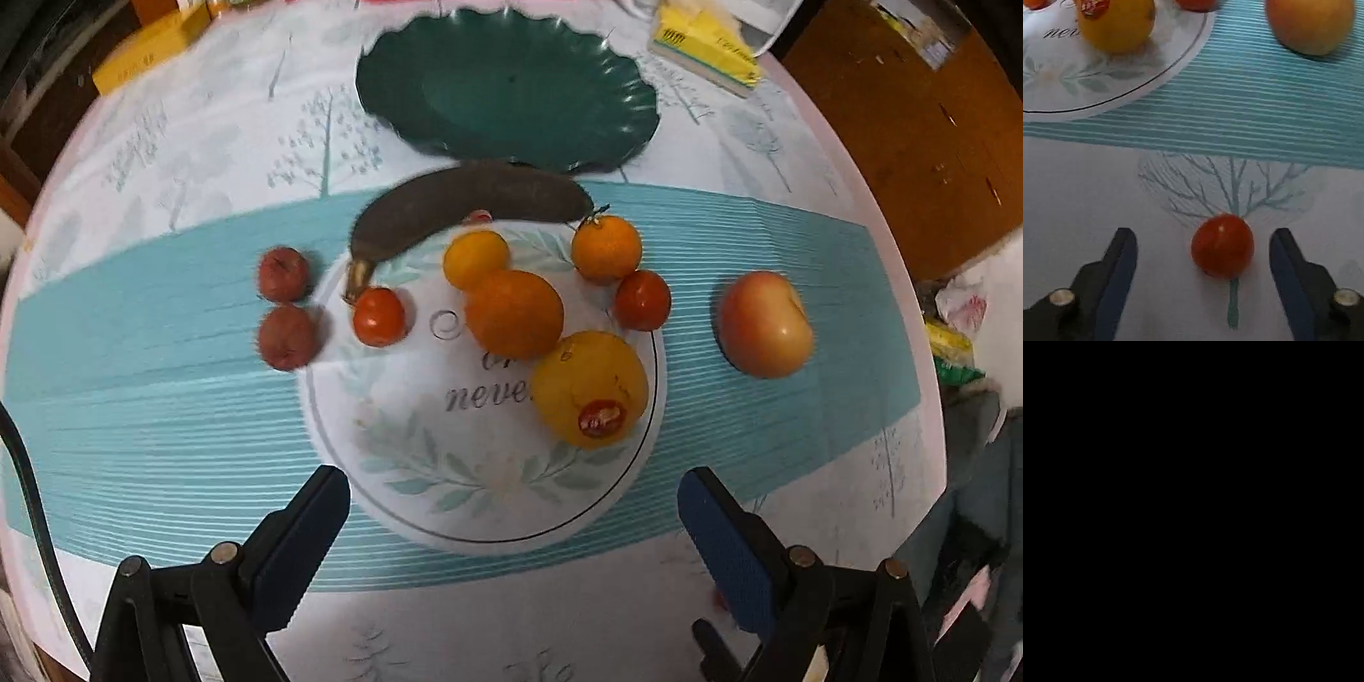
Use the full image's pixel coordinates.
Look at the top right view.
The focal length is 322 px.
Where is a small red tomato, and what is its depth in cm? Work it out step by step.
Location: (1223, 246)
Edge pixels: (1193, 235), (1252, 256)
Apparent span = √((1252 - 1193)² + (256 - 235)²) = 63 px
Real span ≈ 2.6 cm
Distance = focal length · real span / apparent span = 322 · 2.6 / 63 = 13.3 cm
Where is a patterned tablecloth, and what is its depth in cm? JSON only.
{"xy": [1254, 116], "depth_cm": 18.0}
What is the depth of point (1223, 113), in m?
0.181
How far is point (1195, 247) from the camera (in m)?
0.130
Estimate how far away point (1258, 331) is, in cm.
12.6
